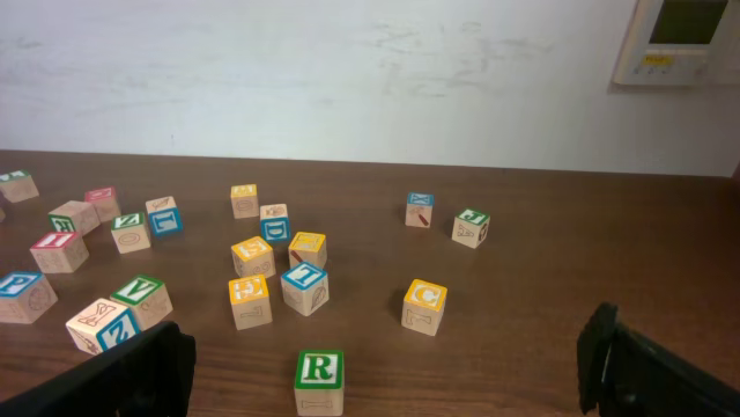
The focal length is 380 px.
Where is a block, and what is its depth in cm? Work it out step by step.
Position in the image: (27, 293)
Edge pixels: (28, 272), (28, 323)
Size in the image = 323 - 272 = 51 px
Actual size ≈ 4.3 cm
Depth = focal length * actual size / size in the image = 380 * 4.3 / 51 = 32.0 cm
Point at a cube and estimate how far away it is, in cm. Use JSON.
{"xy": [101, 328], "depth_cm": 27.4}
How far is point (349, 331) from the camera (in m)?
0.315
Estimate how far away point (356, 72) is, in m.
0.559
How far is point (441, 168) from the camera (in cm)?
61.5
